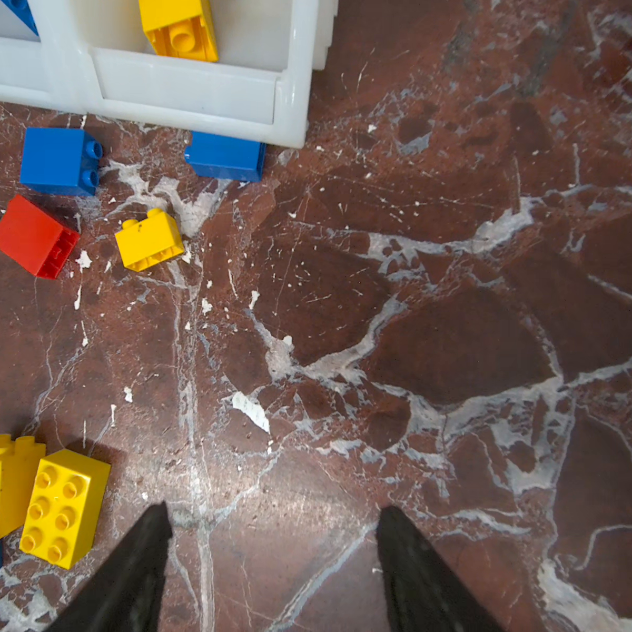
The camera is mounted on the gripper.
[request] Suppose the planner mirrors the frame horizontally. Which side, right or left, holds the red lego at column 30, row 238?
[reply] right
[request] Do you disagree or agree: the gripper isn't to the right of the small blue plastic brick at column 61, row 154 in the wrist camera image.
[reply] disagree
